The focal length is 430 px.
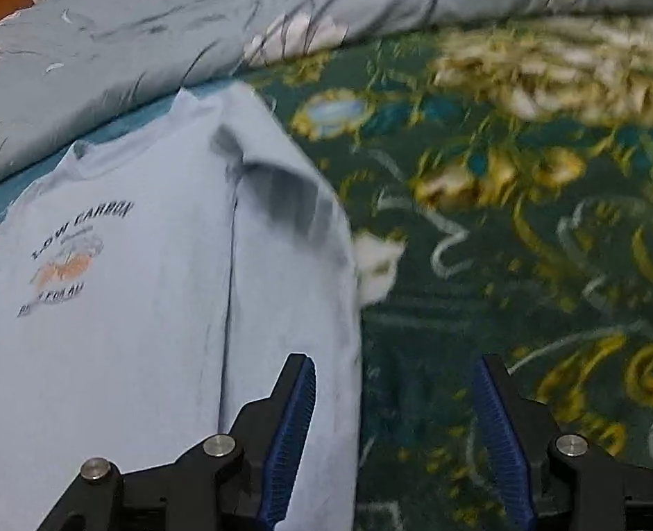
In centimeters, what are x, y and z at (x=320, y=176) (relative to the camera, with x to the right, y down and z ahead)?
(-0.4, -6.0, 28.6)

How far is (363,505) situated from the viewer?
0.144 m

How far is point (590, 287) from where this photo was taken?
0.564 ft

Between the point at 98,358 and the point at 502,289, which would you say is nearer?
the point at 502,289

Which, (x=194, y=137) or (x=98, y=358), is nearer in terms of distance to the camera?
(x=98, y=358)

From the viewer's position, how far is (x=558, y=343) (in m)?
0.161

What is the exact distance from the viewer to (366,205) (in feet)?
0.829

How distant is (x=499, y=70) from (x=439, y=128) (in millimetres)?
107

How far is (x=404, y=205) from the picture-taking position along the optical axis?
243 millimetres

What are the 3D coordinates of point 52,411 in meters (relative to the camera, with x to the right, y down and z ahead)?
(-0.180, 0.092, 0.221)

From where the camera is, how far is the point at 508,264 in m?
0.195

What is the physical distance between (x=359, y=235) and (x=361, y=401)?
9.8cm

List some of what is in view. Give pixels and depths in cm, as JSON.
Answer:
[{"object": "dark green floral bedspread", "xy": [635, 265], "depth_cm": 16.9}, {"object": "light blue long-sleeved shirt", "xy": [114, 306], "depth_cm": 26.3}, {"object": "rolled grey floral duvet", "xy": [268, 15], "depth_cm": 47.9}]

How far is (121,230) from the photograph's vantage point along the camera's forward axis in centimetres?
31.9

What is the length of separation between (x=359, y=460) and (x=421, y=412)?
0.032m

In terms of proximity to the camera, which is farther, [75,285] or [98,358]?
[75,285]

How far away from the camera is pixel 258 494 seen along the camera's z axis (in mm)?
71

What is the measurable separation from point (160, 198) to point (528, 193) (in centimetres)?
27.5
